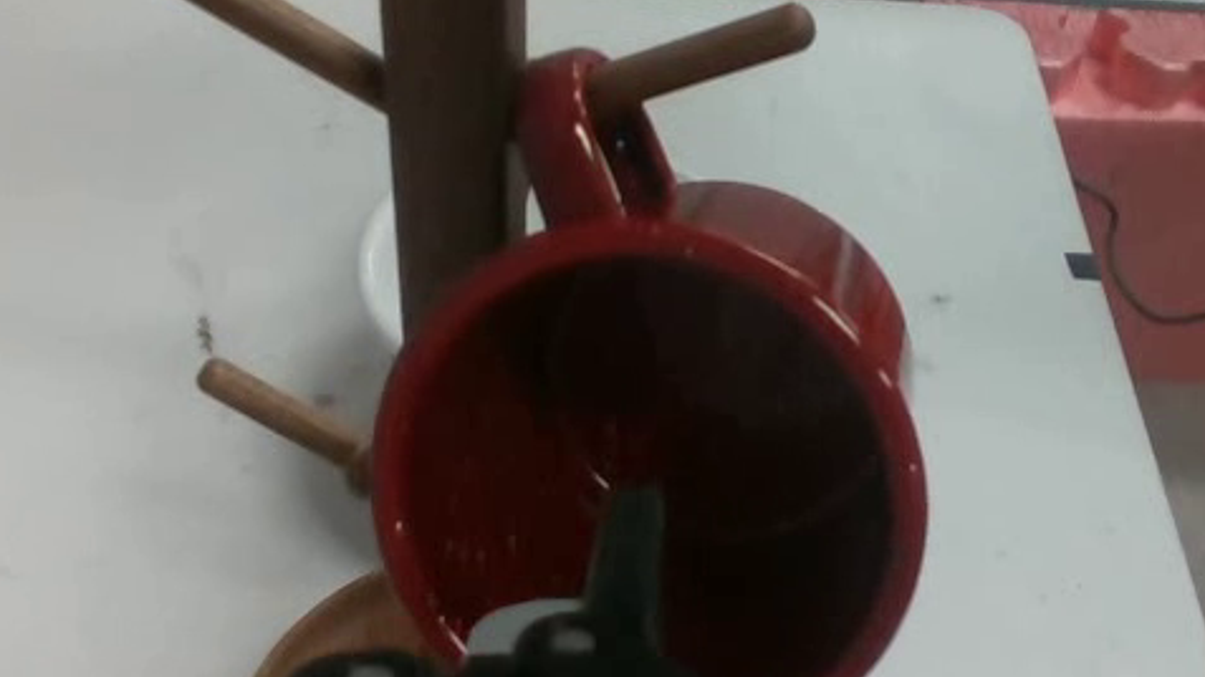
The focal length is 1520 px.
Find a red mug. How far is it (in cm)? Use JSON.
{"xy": [695, 339], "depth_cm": 33.3}
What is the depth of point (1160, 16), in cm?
124.0
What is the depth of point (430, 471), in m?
0.296
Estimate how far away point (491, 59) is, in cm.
27.9
